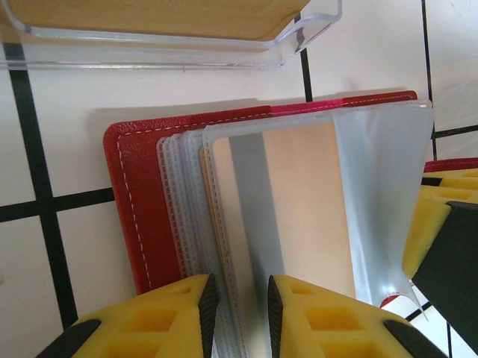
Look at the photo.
Work out where to send the fingers, relative to themselves, to reach the card holder @ 134,209. Use a full sentence.

In gripper coordinates, the offset from the fingertips to the card holder @ 134,209 is 3.1 centimetres left, 2.8 centimetres up and 0.2 centimetres forward.

